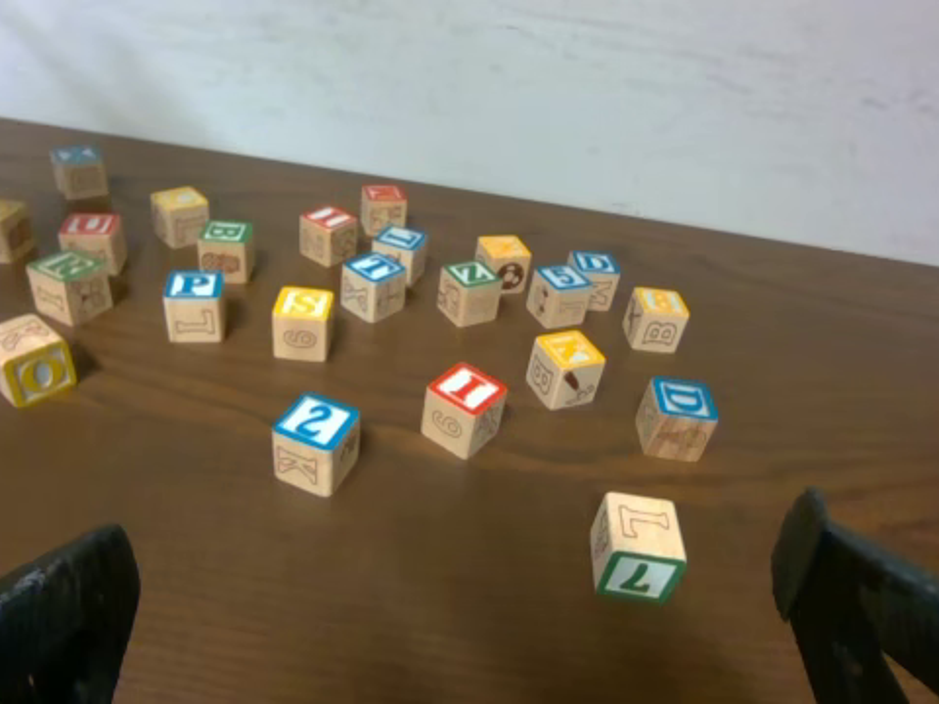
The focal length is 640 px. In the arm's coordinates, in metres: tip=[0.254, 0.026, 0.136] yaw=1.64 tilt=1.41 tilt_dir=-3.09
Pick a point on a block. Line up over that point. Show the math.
Block: at (466, 394)
Going straight down, the gripper lands: below the picture
Error right in the picture ~ 0.018 m
Error up in the picture ~ 0.187 m
Picture right, in the arm's axes = (cos(yaw), sin(yaw)) = (cos(1.64), sin(1.64)) = (-0.069, 0.998)
Picture up, in the arm's axes = (-sin(yaw), cos(yaw)) = (-0.998, -0.069)
Move = error right * picture right + error up * picture up = 0.018 * (-0.069, 0.998) + 0.187 * (-0.998, -0.069) = (-0.188, 0.005) m
New position = tip + move = (0.254, 0.026) + (-0.188, 0.005) = (0.066, 0.031) m
Length of the move = sqrt((-0.188)**2 + 0.005**2) = 0.188 m
Lined up to begin with (within 0.02 m)? 0.188 >= 0.02, so no
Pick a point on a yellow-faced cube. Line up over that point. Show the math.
Yellow-faced cube: at (306, 304)
Going straight down, the gripper lands: below the picture
Error right in the picture ~ -0.072 m
Error up in the picture ~ 0.248 m
Picture right, in the arm's axes = (cos(yaw), sin(yaw)) = (cos(1.64), sin(1.64)) = (-0.069, 0.998)
Picture up, in the arm's axes = (-sin(yaw), cos(yaw)) = (-0.998, -0.069)
Move = error right * picture right + error up * picture up = -0.072 * (-0.069, 0.998) + 0.248 * (-0.998, -0.069) = (-0.243, -0.089) m
New position = tip + move = (0.254, 0.026) + (-0.243, -0.089) = (0.011, -0.063) m
Length of the move = sqrt((-0.243)**2 + (-0.089)**2) = 0.259 m
Lined up to begin with (within 0.02 m)? 0.259 >= 0.02, so no
